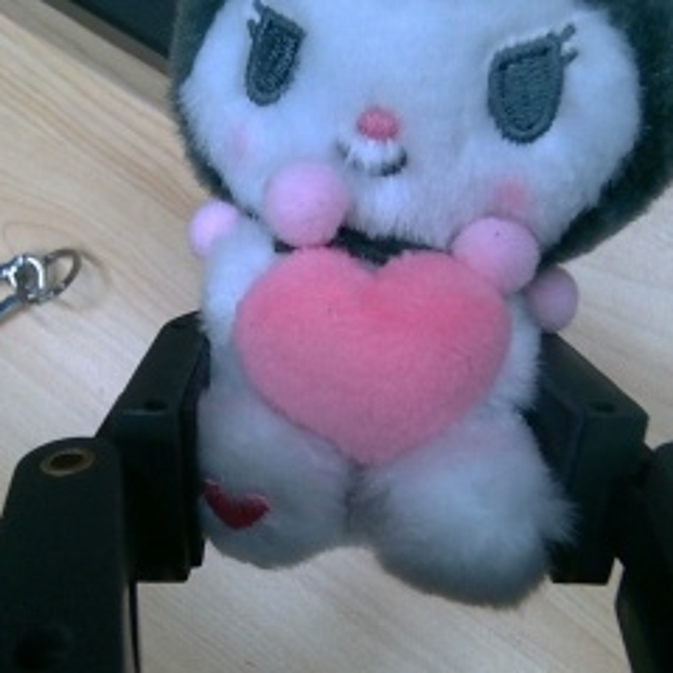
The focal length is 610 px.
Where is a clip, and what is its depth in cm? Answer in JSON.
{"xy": [29, 273], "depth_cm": 25.3}
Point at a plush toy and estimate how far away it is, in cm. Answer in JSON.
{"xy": [433, 138], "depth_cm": 7.5}
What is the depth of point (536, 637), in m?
0.216
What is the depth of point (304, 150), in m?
0.078
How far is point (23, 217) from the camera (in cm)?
26.2
